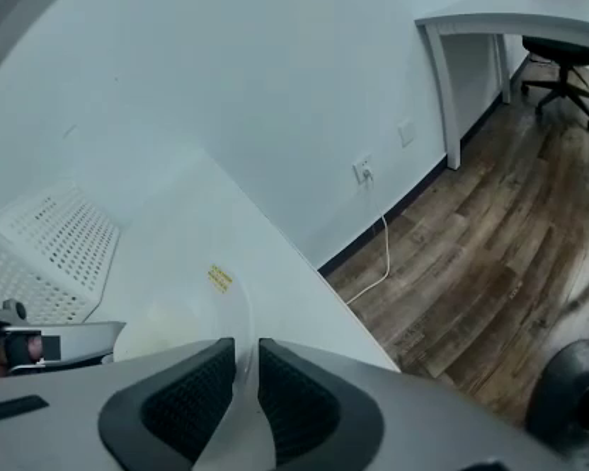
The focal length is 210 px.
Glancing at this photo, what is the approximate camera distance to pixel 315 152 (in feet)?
2.17

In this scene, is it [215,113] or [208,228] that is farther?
[215,113]

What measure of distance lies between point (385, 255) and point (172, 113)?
36.98 inches

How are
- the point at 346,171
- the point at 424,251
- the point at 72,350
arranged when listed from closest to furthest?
the point at 72,350 → the point at 346,171 → the point at 424,251

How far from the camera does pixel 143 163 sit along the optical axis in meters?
0.43

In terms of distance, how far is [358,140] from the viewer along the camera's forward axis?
2.365 ft

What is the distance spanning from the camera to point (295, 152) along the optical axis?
0.63m

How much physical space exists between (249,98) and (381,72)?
48.9cm

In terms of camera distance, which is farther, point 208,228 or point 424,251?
point 424,251

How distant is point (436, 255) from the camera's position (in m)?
0.83

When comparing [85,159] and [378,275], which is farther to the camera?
[378,275]

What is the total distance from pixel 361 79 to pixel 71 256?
89.4 centimetres

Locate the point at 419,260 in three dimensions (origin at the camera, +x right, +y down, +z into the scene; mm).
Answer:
(518, 104, 853)

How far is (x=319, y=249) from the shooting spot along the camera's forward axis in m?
0.89

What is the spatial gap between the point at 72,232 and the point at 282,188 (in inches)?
22.40

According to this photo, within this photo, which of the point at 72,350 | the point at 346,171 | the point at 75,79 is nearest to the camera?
the point at 72,350

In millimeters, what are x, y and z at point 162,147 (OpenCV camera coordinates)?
(-322, -223, 440)

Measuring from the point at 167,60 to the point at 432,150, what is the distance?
1.13m

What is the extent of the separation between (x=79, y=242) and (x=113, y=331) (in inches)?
11.76

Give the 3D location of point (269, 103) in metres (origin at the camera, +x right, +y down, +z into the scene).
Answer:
(-0.054, -0.357, 0.522)

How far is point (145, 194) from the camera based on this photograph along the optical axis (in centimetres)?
47.2

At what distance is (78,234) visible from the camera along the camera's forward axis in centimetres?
28.3

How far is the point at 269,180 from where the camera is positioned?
0.63m
